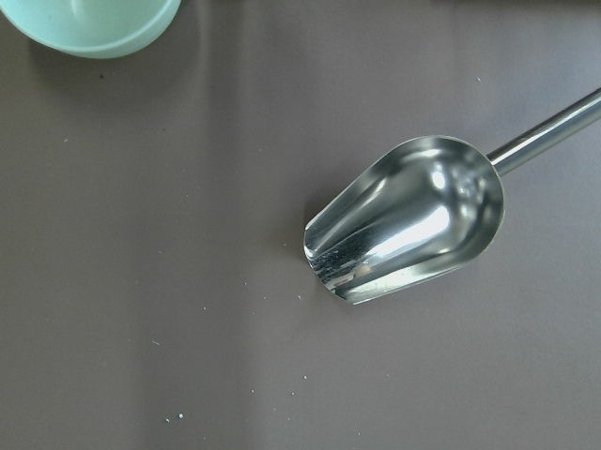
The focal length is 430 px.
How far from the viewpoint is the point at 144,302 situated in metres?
0.342

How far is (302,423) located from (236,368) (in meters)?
0.068

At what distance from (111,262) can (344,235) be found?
184mm

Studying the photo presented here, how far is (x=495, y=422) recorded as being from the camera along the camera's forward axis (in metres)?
0.342

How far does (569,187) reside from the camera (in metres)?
0.345

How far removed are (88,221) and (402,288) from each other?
25.2 cm

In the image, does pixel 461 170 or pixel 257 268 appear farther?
pixel 257 268

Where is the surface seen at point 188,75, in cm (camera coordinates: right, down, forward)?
(-9.0, -11.8, 34.5)

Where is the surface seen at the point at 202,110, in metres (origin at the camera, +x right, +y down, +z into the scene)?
(-0.079, -0.090, 0.344)

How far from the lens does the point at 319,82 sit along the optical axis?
34.5 centimetres

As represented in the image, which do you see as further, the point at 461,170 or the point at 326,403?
the point at 326,403

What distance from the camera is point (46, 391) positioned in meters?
0.340

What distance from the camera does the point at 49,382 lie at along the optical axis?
34.0 cm

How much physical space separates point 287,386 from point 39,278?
213mm

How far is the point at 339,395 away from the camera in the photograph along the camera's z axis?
34.2cm

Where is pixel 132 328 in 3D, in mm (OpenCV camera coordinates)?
(-133, 83, 342)

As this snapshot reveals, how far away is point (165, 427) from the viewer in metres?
0.341

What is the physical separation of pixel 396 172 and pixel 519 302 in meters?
0.146

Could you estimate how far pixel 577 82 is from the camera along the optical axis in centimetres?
34.6

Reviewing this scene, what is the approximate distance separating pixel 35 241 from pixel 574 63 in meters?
0.452

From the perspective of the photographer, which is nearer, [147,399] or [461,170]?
[461,170]
